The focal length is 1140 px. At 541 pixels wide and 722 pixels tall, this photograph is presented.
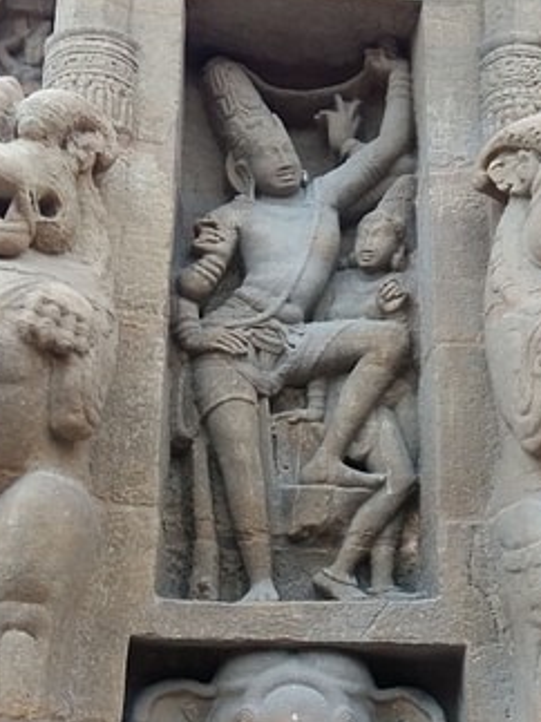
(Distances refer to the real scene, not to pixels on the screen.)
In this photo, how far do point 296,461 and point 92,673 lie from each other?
4.06 feet

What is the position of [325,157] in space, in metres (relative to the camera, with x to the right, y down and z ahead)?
(0.26, -0.96, 5.52)

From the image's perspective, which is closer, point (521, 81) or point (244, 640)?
point (244, 640)

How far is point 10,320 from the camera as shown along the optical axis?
371 centimetres

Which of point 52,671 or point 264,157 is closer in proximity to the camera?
point 52,671

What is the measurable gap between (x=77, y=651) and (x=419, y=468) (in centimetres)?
152

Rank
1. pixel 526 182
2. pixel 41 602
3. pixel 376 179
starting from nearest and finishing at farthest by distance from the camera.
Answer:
pixel 41 602 < pixel 526 182 < pixel 376 179

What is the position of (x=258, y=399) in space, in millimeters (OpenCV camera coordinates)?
(-49, 155, 4628)

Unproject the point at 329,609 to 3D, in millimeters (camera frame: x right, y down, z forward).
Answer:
(212, 889, 4037)

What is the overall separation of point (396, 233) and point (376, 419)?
87 cm

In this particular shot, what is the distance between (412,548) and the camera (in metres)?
4.45

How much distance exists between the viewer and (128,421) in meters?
4.27

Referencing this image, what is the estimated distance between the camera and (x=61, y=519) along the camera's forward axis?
3727 millimetres

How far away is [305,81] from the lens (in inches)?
223

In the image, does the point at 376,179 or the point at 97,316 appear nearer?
the point at 97,316

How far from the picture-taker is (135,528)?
13.5ft

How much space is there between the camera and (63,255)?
4112mm

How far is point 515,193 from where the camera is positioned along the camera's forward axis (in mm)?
4362

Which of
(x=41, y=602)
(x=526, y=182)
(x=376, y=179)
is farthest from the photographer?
(x=376, y=179)

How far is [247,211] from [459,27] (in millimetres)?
1231

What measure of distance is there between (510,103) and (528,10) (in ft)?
1.67

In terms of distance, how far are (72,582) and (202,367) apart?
1.20m

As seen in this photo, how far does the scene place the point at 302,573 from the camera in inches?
176
